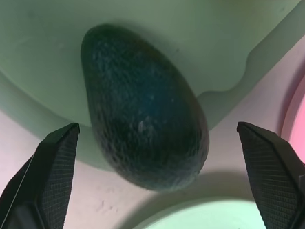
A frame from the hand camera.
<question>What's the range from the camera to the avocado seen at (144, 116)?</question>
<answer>11.7 centimeters</answer>
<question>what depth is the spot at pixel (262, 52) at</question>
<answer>19.5 centimeters</answer>
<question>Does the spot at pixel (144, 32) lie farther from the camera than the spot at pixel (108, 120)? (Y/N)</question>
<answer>Y</answer>
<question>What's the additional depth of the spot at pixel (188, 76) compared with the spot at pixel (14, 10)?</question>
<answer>3.3 centimeters</answer>
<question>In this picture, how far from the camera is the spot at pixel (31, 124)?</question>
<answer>16.4 centimeters</answer>
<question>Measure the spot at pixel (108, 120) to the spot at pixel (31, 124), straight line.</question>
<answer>6.8 centimeters</answer>
